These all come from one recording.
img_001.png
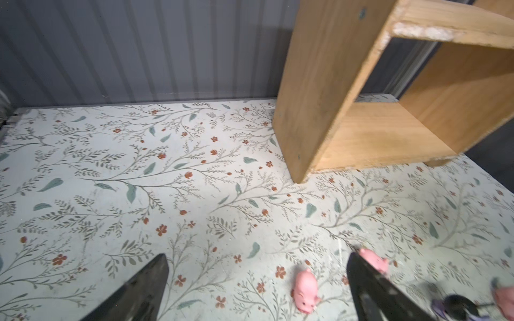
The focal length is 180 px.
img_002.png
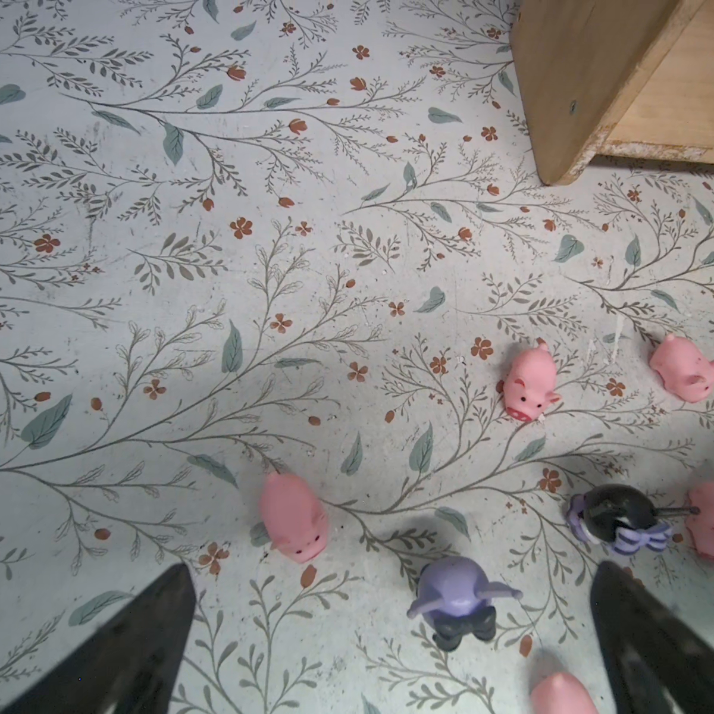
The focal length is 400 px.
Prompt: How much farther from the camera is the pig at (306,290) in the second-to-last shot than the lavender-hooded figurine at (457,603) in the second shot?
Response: 2.1 inches.

